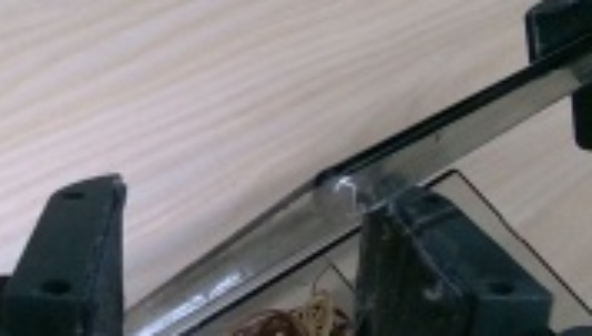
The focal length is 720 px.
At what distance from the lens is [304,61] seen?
0.362 meters

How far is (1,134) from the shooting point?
0.261 metres

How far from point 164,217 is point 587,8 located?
0.156m

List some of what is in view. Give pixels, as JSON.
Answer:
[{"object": "lid", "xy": [274, 241]}]

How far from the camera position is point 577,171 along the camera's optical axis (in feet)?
1.305

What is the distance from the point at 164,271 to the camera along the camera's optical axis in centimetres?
25.4

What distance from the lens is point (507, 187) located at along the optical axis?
365mm

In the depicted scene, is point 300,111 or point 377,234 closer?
point 377,234

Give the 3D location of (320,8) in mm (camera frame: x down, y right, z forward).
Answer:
(-83, 11, 396)

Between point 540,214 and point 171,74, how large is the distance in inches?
7.38

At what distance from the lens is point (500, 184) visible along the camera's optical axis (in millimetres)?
365

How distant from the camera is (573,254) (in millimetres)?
355

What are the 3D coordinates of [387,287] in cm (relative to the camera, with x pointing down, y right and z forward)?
(1.6, 1.2, 9.9)

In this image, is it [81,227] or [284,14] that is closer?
[81,227]

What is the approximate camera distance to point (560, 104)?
1.411 ft

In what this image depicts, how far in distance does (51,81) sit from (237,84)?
0.085 metres

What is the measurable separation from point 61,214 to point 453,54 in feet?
1.154
